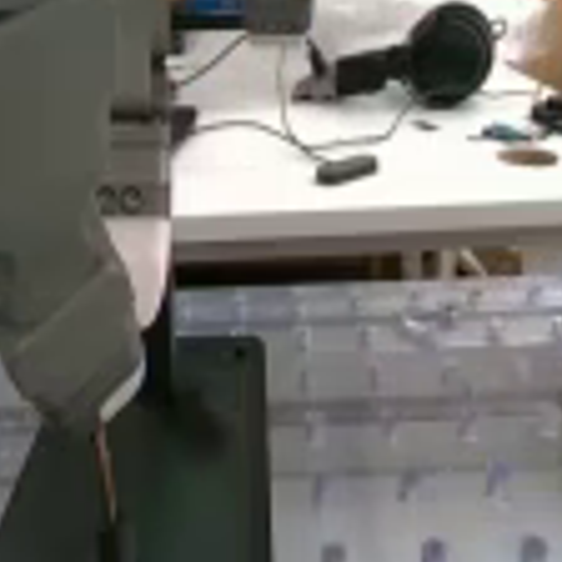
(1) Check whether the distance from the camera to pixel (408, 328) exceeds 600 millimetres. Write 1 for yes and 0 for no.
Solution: 0
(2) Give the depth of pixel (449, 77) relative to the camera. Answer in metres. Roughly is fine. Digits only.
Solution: 0.84
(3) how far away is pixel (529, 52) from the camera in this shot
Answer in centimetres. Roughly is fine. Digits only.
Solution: 102
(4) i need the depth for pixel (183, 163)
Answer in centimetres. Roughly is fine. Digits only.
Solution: 70
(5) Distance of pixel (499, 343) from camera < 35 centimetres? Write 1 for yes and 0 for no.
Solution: 1
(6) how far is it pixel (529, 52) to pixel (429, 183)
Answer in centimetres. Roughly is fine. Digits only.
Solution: 49
